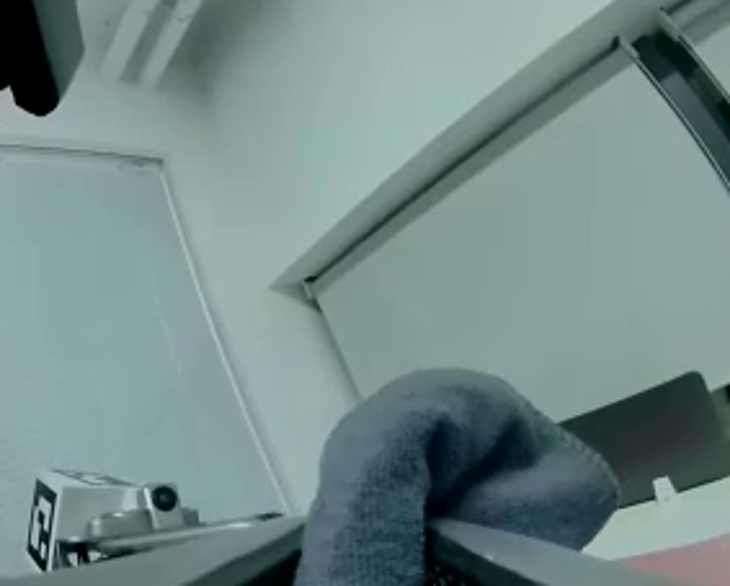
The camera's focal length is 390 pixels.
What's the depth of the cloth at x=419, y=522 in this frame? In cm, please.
9cm
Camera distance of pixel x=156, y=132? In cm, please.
143cm
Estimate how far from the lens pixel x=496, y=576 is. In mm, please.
67mm
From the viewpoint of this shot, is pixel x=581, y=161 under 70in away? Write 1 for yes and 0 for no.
1
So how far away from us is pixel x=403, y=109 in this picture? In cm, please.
104cm
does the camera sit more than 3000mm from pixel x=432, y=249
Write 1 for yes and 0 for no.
0
